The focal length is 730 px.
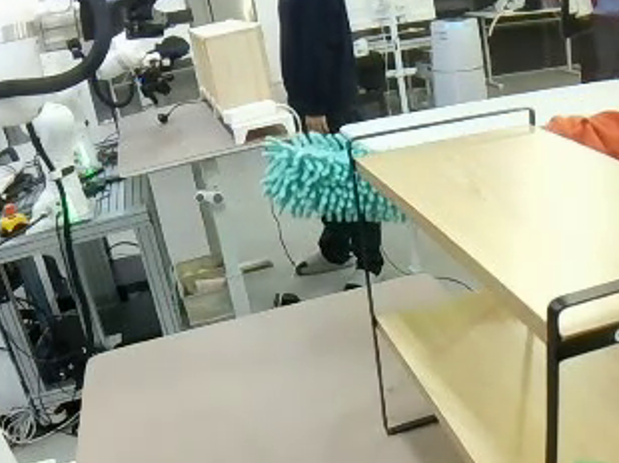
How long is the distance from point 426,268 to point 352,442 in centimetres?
43.9

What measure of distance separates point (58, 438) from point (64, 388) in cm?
29.7

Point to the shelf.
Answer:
[566,214]

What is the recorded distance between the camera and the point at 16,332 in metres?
2.385

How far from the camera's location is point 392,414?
861 mm

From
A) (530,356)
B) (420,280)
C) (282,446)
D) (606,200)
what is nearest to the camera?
(606,200)

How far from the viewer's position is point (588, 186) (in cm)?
53.0

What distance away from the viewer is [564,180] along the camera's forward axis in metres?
0.545

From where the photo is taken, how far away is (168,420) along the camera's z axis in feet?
3.126

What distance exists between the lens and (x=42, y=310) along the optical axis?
2.644 metres

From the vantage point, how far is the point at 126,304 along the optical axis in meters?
2.841

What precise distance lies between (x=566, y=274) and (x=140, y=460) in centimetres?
65.0

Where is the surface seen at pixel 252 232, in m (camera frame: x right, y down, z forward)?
(-0.210, 0.001, 2.689)

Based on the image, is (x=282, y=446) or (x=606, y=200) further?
(x=282, y=446)

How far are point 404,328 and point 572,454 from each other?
1.000ft

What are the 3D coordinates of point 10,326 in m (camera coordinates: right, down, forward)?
(-1.036, 0.313, 2.373)

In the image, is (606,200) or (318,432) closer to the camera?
(606,200)

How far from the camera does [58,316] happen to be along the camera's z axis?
2.644 metres
